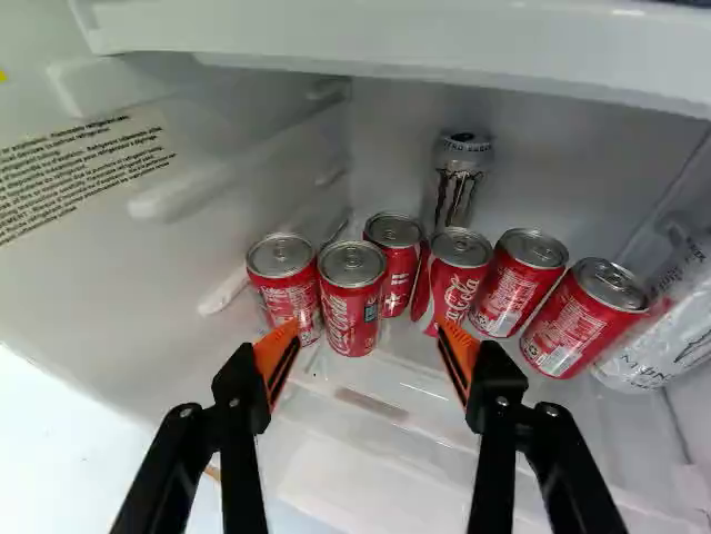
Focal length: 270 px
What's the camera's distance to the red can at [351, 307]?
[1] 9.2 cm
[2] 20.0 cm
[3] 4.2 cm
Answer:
2
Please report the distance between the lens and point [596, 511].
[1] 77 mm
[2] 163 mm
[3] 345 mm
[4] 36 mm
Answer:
1
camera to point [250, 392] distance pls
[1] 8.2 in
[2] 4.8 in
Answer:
2
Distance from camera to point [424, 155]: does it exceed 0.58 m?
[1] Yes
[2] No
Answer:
2
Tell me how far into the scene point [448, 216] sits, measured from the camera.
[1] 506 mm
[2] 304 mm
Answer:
2
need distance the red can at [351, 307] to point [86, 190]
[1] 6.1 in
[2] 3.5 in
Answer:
1
